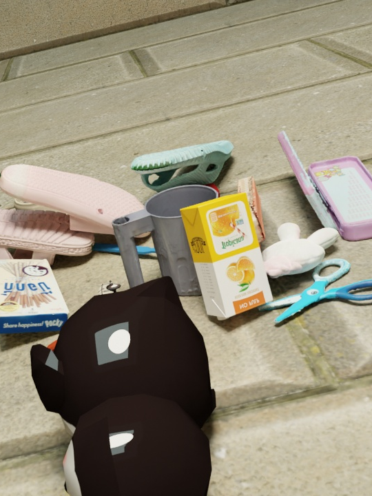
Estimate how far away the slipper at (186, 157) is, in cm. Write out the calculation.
Edges: (130, 167), (232, 149)
Real size parallel to the image plane: about 15.9 cm
Size in the image = sqrt((232 - 130)^2 + (167 - 149)^2) = 104 px
Focal length: about 630 px
Depth = focal length * real size / size in the image = 630 * 15.9 / 104 = 96.3 cm
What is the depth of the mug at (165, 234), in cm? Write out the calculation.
Edges: (179, 185), (179, 295)
Real size parallel to the image plane: about 12.5 cm
Size in the image = 295 - 185 = 110 px
Depth = focal length * real size / size in the image = 630 * 12.5 / 110 = 71.6 cm
